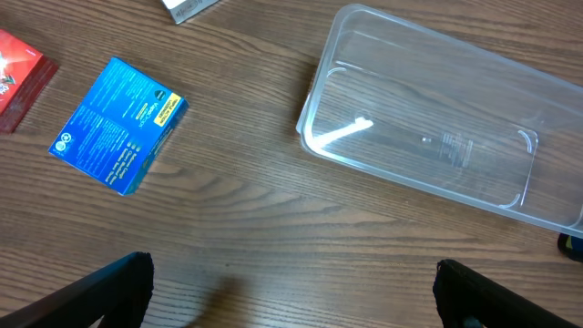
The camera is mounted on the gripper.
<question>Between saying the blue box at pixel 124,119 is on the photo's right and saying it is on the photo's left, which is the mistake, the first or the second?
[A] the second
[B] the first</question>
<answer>B</answer>
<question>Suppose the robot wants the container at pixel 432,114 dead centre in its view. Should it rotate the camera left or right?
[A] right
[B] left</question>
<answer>A</answer>
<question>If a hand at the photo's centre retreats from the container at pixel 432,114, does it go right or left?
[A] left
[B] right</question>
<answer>A</answer>
